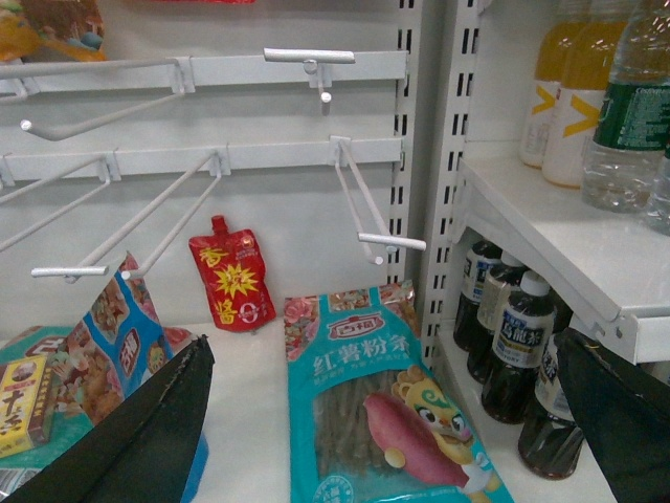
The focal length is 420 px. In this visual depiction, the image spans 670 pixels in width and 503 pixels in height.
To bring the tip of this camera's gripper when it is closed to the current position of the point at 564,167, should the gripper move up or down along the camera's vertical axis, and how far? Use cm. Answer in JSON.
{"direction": "up", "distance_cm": 12.7}

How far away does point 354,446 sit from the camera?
0.416 m

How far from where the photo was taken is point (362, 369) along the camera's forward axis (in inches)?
19.55

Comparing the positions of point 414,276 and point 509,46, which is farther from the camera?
point 414,276

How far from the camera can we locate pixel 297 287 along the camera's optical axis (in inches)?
25.17

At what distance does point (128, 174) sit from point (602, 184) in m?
0.515

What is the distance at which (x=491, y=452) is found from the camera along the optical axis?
1.661ft

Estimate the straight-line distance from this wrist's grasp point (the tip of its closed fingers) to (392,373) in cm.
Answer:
39.8

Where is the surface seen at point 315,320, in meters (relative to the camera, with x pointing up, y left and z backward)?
(-0.082, 0.042, -0.612)

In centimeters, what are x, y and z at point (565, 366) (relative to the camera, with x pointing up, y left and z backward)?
(-2.4, -5.2, -9.7)

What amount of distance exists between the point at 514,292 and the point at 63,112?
1.832ft

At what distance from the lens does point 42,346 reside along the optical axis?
0.541 m

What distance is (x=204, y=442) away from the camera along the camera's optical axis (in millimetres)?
450

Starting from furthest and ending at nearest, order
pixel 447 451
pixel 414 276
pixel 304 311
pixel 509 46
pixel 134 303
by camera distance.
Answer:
pixel 414 276 → pixel 304 311 → pixel 509 46 → pixel 447 451 → pixel 134 303

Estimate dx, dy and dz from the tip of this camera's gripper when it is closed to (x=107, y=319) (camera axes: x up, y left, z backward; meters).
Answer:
(-0.021, 0.194, -0.228)

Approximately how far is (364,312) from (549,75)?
1.209 ft

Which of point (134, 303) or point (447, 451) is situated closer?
point (134, 303)

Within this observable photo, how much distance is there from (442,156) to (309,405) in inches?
14.29

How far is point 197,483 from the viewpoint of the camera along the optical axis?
1.368ft

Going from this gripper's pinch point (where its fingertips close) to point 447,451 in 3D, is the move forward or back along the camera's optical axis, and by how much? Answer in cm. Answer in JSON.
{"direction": "forward", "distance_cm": 30.8}

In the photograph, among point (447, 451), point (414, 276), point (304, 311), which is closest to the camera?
point (447, 451)

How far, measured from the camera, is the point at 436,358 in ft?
2.327

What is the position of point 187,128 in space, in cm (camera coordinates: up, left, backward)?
(16.1, 18.5, -49.6)

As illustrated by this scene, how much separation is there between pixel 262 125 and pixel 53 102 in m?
0.229

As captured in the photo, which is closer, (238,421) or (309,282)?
(238,421)

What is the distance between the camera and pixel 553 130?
450 mm

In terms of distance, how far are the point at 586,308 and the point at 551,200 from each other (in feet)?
0.541
